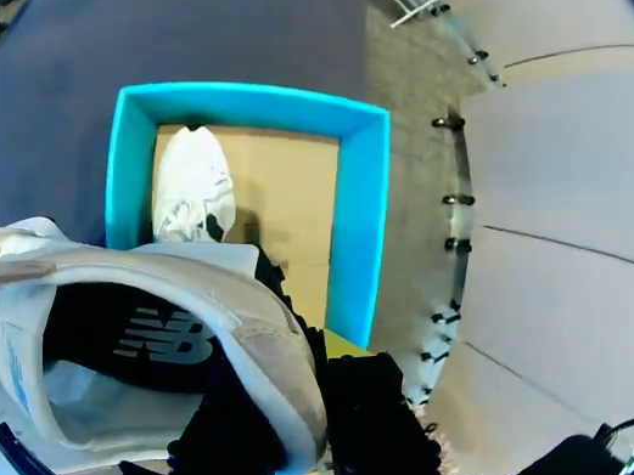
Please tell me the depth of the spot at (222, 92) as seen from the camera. 21.8 cm.
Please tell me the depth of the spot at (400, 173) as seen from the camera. 133.5 cm.
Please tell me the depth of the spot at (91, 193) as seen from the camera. 28.4 cm.
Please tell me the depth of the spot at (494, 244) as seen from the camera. 127.6 cm.
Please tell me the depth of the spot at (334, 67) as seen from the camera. 37.2 cm.
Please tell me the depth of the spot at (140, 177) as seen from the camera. 26.3 cm.
